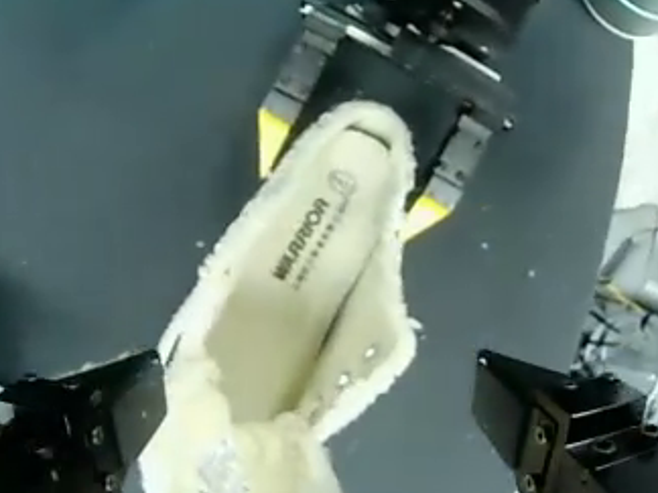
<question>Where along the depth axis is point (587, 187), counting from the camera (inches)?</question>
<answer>Roughly 12 inches.</answer>
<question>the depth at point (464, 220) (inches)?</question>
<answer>Close to 11 inches.</answer>
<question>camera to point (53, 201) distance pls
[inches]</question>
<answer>Close to 10 inches.</answer>
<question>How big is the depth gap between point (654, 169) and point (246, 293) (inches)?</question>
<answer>Depth difference is 36 inches.</answer>
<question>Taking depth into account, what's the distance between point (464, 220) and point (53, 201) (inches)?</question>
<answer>Just about 11 inches.</answer>
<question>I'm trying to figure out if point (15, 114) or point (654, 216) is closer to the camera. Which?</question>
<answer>It's point (15, 114).</answer>
